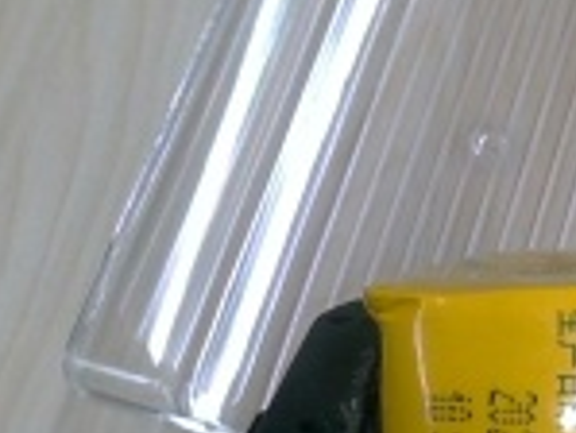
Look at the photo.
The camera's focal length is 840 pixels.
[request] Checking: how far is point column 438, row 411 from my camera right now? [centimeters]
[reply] 7.2 cm.
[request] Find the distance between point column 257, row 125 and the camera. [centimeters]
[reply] 33.2 cm.
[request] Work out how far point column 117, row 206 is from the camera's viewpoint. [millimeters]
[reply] 332 mm.
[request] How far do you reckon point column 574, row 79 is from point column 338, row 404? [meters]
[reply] 0.265 m.
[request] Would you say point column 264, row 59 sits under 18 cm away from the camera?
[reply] No.
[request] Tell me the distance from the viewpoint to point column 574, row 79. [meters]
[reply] 0.312 m.
